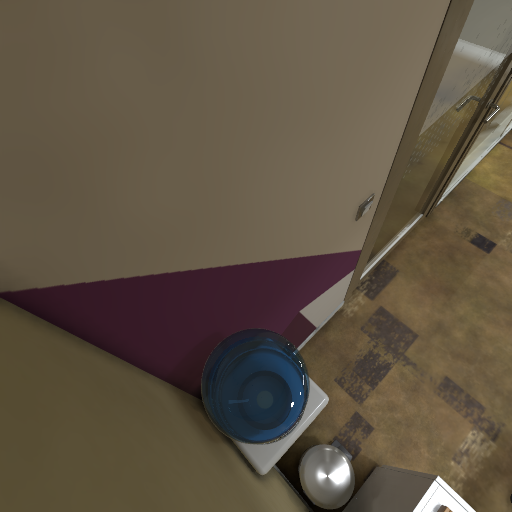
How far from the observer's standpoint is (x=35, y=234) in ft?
1.261

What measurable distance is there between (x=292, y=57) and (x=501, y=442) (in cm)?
227.5

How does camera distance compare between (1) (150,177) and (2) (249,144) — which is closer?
(1) (150,177)

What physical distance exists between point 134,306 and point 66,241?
0.717ft

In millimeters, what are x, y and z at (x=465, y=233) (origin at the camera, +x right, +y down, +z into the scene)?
(1572, -169, 2482)

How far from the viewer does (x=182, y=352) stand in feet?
2.911

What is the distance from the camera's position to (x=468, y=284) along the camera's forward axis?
7.491 feet

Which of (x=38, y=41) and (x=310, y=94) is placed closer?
(x=38, y=41)

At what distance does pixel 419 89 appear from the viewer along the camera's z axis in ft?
3.005

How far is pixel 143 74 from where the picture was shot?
35.8 cm

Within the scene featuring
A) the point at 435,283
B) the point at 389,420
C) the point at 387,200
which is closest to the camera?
the point at 387,200

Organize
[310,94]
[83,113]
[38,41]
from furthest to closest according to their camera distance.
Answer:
[310,94] → [83,113] → [38,41]

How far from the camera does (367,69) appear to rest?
0.669 meters

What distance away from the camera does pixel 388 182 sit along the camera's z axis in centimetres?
125.5

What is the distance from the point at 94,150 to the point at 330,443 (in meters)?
2.024

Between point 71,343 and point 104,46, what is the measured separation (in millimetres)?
402

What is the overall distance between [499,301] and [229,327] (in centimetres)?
207.7

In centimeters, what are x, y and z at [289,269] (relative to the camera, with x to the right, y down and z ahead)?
(11.0, 4.4, 108.2)

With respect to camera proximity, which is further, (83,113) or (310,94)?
(310,94)

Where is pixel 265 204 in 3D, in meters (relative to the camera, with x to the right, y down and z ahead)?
(0.021, -0.111, 0.714)

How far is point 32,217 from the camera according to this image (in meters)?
0.369

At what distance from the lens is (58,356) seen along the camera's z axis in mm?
421

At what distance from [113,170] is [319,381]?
6.445ft
